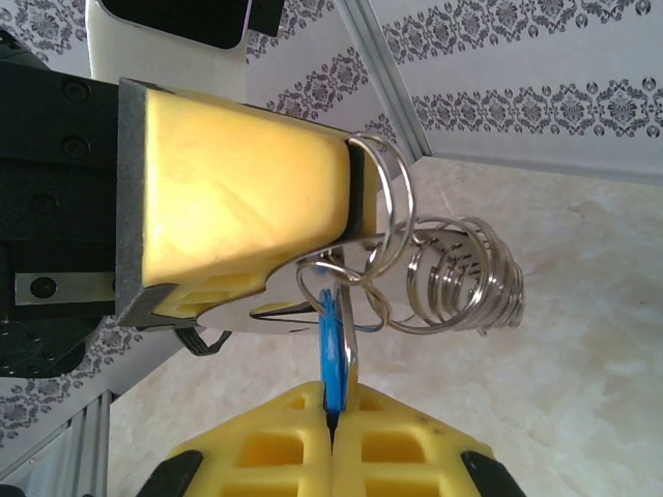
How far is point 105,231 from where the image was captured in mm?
114

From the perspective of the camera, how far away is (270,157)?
0.205 ft

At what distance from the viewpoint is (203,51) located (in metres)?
0.128

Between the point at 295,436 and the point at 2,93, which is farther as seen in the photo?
the point at 2,93

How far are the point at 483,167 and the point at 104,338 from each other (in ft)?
2.219

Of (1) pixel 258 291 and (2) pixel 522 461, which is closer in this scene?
(1) pixel 258 291

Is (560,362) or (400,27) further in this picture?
(400,27)

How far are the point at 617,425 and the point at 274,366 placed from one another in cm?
37.0

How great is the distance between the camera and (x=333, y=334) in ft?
0.286

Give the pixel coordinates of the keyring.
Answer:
(330, 352)

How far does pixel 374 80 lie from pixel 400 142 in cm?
13.0

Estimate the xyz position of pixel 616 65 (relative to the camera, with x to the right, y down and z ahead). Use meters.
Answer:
(0.307, -0.202, 0.434)

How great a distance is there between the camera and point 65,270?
0.116 metres

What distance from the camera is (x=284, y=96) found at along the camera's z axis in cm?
69.7

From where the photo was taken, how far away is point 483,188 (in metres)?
0.604

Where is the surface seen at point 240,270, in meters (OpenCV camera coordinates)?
(-0.016, 0.003, 0.070)

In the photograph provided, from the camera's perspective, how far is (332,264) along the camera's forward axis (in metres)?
0.077

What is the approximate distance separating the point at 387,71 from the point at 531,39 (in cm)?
29.7
